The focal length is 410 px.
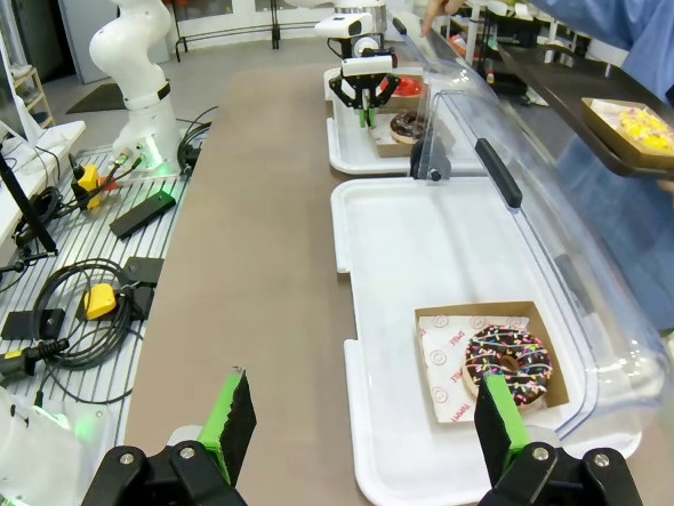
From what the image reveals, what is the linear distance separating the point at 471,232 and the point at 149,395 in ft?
1.516

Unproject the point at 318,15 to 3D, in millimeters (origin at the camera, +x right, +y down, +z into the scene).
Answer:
(-202, -2500, 3866)

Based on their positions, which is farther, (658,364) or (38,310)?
(38,310)

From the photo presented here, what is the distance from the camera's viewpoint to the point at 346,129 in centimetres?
76.2

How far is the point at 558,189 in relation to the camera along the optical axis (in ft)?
1.097

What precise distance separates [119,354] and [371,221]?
0.461m

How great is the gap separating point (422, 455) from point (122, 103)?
3.622m

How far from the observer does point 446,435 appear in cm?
36.3

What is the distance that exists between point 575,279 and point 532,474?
21.9 cm

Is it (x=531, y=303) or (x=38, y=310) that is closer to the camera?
(x=531, y=303)

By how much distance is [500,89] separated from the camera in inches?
125.56

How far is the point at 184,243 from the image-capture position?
1.867 feet

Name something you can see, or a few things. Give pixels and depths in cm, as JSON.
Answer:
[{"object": "sprinkled donut", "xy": [510, 363], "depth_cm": 37.9}]

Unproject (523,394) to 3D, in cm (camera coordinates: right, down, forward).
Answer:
(17.9, 13.5, 35.3)

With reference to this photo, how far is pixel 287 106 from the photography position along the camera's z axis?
0.861 meters

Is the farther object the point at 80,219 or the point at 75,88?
the point at 75,88

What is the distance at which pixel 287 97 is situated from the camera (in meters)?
0.895

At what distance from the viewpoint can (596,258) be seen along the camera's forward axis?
0.903 ft
